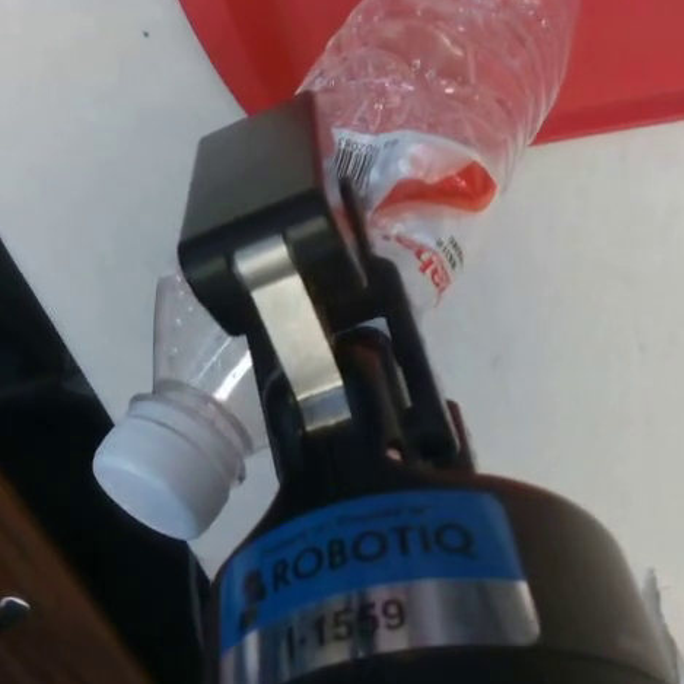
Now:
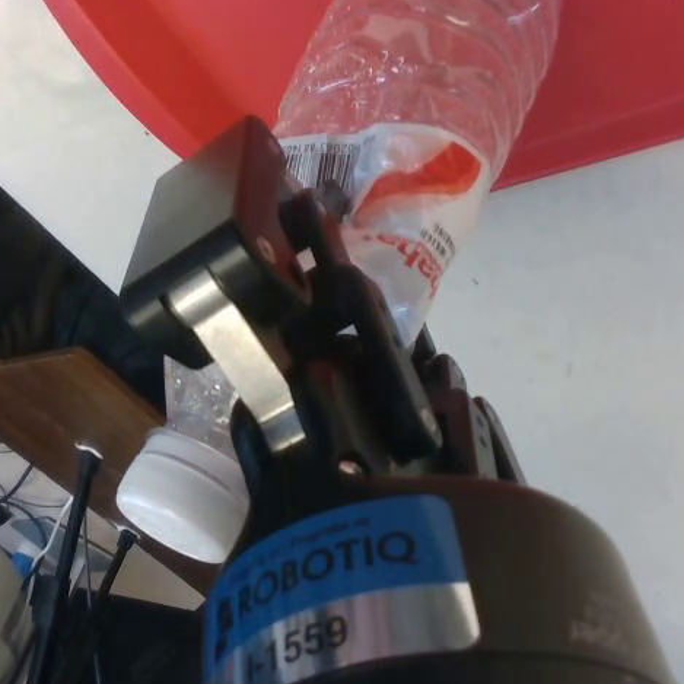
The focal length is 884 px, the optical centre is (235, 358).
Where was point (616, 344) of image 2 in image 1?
[545, 321]
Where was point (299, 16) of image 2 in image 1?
out of view
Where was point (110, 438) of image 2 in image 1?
out of view
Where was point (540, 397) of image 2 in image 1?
[447, 380]
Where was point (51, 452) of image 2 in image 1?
out of view
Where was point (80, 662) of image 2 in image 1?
out of view
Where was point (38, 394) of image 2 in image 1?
out of view
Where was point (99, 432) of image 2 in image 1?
out of view
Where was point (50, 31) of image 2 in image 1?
out of view
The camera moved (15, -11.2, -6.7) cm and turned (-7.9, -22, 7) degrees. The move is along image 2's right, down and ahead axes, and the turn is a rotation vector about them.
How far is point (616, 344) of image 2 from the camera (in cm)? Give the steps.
In image 1: (545, 321)
Lens distortion: small
With the camera's turn undone = (545, 321) rotated by (7.9, 22, -7) degrees = (1007, 97)
Shift in x = 1007 - 616 = 391 px
Pixels from centre = 1007 - 235 = 772 px
Depth = (focal length * move right - pixels from centre * move ahead) / shift = (884 * 15 - 772 * (-6.7)) / 391 = (13260 - (-5172.4)) / 391 = 18432.4 / 391 = 47.1 cm
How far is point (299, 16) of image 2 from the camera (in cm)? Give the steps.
In image 1: out of view, so can't triangulate
Estimated depth ~ 38.2 cm
